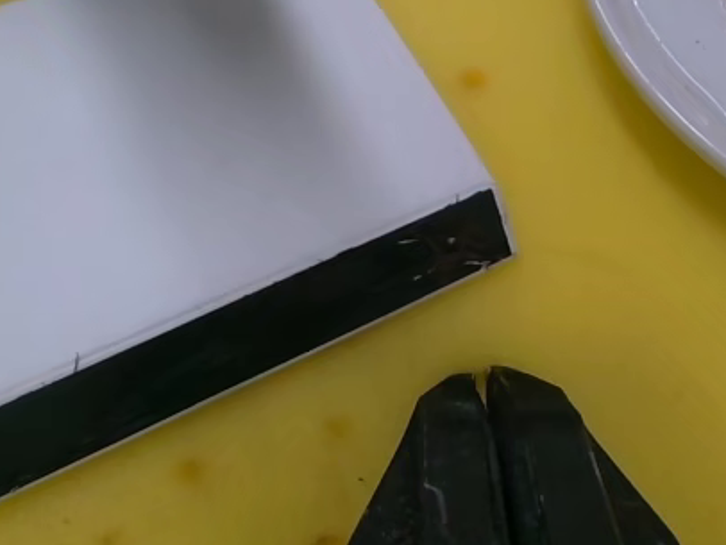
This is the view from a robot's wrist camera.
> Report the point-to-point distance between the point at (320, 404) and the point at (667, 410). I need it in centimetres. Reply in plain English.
~5.3 cm
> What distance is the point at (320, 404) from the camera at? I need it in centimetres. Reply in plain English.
Its depth is about 10.5 cm.
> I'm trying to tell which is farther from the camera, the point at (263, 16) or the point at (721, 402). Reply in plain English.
The farther one is the point at (263, 16).
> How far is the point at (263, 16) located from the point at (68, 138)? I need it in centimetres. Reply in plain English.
I get 3.9 cm.
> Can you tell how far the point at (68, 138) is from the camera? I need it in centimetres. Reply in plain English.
Somewhere near 11.4 cm.
